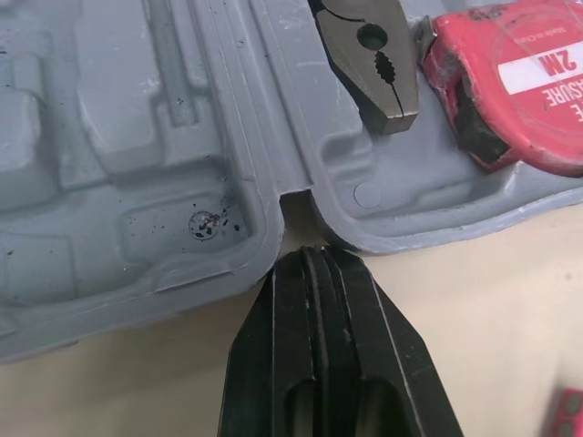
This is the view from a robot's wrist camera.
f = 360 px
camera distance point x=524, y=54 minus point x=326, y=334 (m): 0.037
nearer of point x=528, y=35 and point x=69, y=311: point x=69, y=311
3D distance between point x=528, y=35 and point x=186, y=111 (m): 0.101
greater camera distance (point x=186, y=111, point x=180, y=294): point x=186, y=111
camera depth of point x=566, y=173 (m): 0.093
